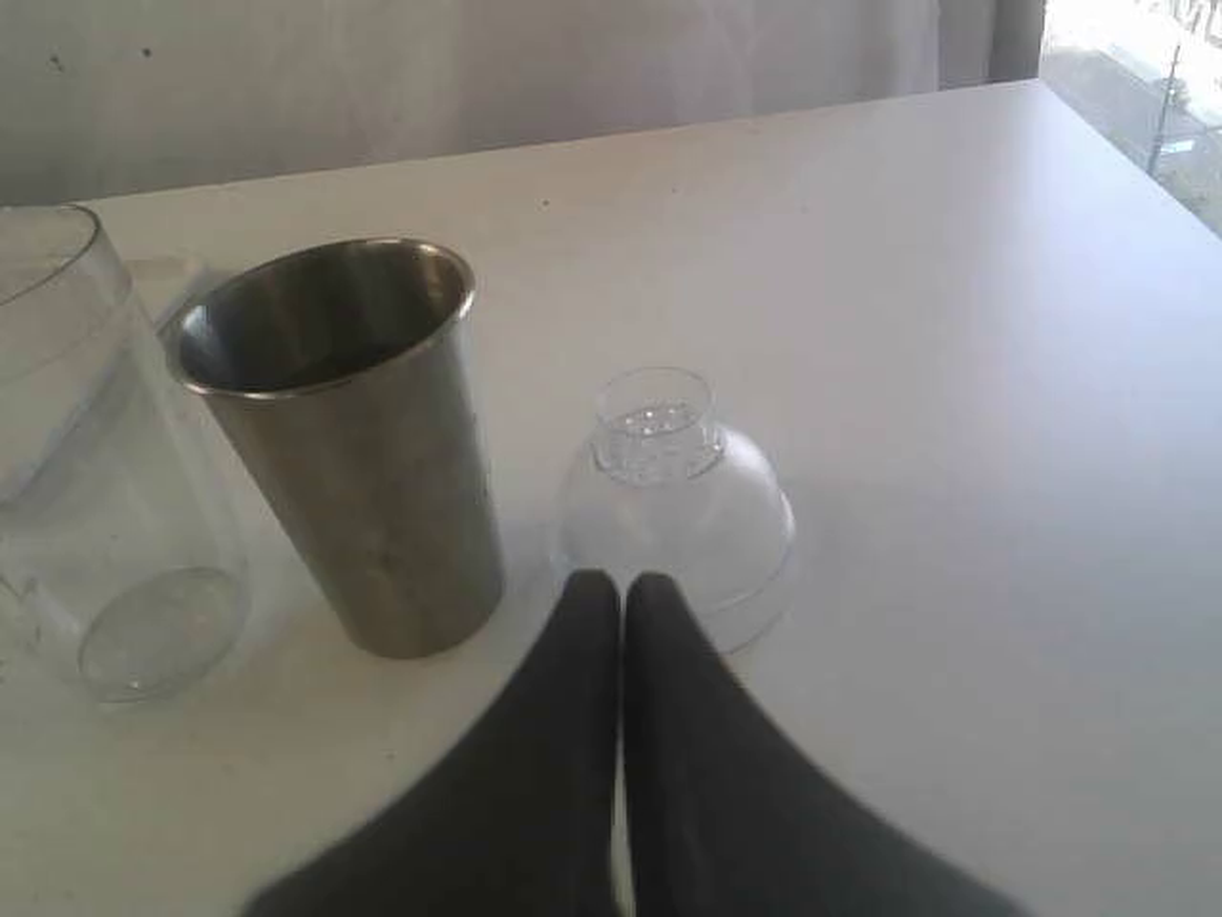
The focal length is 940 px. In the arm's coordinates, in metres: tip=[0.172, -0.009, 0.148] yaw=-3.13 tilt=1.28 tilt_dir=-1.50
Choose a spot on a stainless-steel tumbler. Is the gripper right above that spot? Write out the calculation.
Stainless-steel tumbler: pixel (363, 440)
Where the gripper would land: below the picture
Error right in the picture: about -0.079 m
Error up in the picture: about 0.131 m
Picture right, in the arm's axes = (cos(yaw), sin(yaw)) = (cos(-3.13), sin(-3.13)) = (-1.000, -0.012)
Picture up, in the arm's axes = (-sin(yaw), cos(yaw)) = (0.012, -1.000)
Move = error right * picture right + error up * picture up = -0.079 * (-1.000, -0.012) + 0.131 * (0.012, -1.000) = (0.081, -0.130) m
Target = tip + move = (0.172, -0.009) + (0.081, -0.130) = (0.253, -0.139) m
Distance to move = sqrt(0.081^2 + (-0.130)^2) = 0.153 m
Lined up (within 0.02 m)? 0.153 >= 0.02, so no
